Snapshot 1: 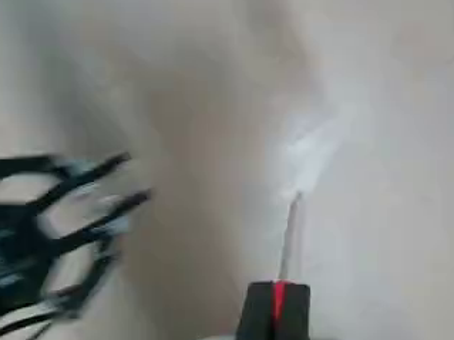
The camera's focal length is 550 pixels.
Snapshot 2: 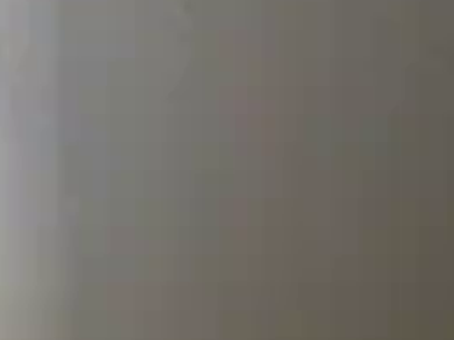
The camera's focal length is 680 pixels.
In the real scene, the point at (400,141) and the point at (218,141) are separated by 0.156 metres, point to point.
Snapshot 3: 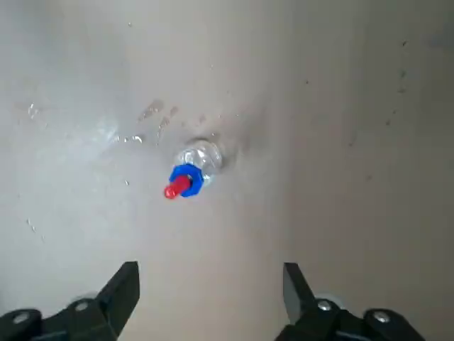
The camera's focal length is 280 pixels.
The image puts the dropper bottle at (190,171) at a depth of 0.286 metres.
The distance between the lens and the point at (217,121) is 0.374 metres.
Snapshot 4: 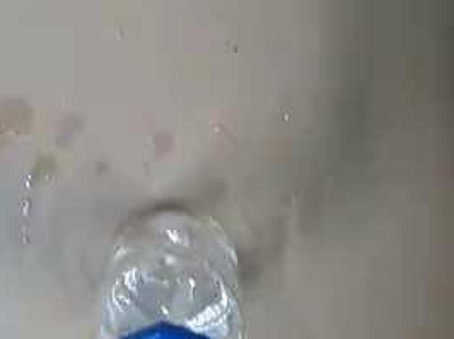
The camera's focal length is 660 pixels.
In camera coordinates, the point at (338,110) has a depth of 0.281 metres.
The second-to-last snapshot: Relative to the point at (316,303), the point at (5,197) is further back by 0.333 metres.
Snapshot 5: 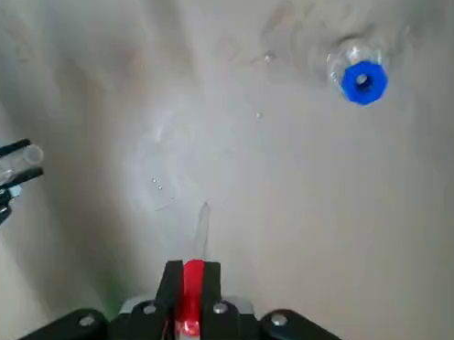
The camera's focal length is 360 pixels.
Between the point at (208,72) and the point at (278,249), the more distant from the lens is the point at (278,249).
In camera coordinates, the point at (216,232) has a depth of 0.529 metres.
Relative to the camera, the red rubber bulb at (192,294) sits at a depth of 0.141 metres.
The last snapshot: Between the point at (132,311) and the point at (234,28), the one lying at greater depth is the point at (234,28).
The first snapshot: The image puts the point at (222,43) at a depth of 0.481 metres.
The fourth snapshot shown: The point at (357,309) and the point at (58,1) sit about 0.185 metres from each other.
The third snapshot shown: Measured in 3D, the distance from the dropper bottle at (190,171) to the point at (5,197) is 0.348 metres.
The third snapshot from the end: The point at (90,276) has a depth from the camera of 0.459 metres.
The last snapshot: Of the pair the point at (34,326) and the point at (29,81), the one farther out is the point at (34,326).
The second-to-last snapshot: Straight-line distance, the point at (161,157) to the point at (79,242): 0.053 metres.
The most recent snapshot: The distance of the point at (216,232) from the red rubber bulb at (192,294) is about 0.390 metres.
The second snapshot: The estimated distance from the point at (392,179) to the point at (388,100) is 0.070 metres.
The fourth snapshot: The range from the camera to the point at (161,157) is 0.282 metres.
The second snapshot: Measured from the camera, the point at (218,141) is 0.597 metres away.
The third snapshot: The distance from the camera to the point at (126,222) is 0.427 metres.
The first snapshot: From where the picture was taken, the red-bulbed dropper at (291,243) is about 0.524 metres away.
